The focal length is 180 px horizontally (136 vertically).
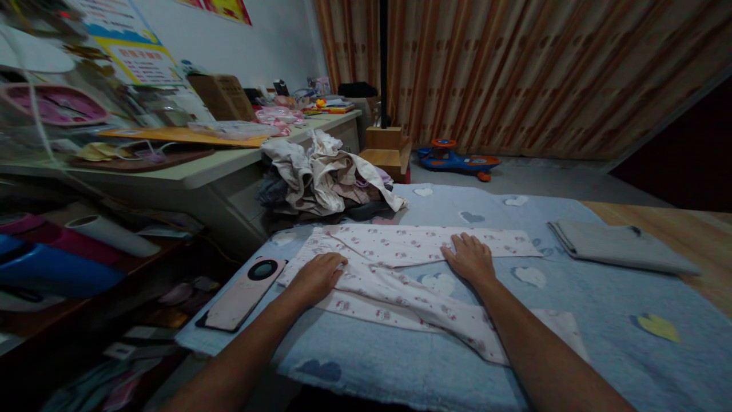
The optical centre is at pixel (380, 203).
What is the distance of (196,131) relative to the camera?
0.476 meters

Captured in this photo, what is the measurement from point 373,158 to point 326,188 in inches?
17.80

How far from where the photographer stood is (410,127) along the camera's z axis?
1892 millimetres

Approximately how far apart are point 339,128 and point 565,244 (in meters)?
1.125

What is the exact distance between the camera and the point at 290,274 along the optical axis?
1.226ft

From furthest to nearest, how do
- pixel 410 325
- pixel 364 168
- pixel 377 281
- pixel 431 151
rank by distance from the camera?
pixel 431 151, pixel 364 168, pixel 377 281, pixel 410 325

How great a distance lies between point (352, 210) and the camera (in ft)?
1.737

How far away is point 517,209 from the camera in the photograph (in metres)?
0.596

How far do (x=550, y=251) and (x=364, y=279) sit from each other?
0.471 meters

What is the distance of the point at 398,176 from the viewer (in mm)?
838

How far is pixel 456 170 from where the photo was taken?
1.866 m

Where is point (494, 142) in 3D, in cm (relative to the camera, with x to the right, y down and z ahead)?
(122.8, -87.0, 191.8)

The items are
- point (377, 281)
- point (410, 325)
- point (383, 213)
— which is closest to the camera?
point (410, 325)

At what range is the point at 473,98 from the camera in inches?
61.41

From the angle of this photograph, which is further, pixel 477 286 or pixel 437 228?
pixel 437 228

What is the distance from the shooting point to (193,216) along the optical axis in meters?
0.536

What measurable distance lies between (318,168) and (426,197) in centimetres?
40.8

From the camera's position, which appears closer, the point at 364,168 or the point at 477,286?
the point at 477,286

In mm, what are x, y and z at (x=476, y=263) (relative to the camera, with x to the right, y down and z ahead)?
(201, 169, 373)

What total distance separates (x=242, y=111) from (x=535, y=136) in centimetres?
243.4

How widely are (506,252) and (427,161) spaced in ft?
5.566

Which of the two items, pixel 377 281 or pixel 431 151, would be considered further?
pixel 431 151

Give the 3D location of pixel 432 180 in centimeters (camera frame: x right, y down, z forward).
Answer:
(48.3, -28.3, 166.2)
